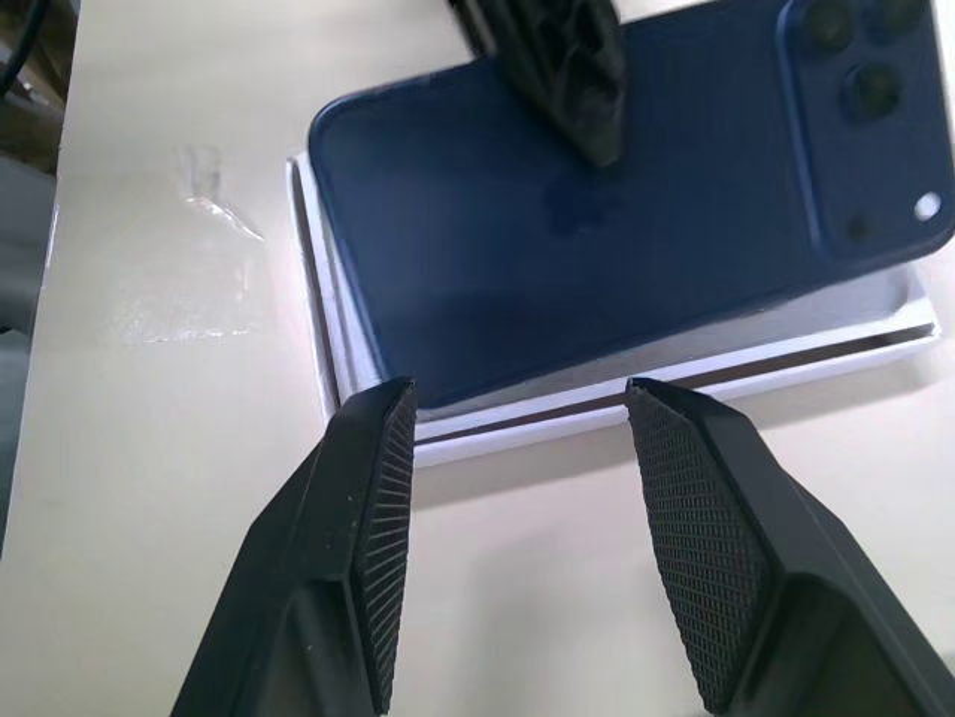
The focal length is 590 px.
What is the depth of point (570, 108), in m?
0.119
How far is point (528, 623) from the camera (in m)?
0.137
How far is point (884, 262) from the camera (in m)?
0.135
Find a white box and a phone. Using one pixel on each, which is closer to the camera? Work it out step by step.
White box: at (867, 321), depth: about 17.8 cm
Phone: at (781, 172), depth: about 12.9 cm
Comparison: 12.9 < 17.8
Answer: phone
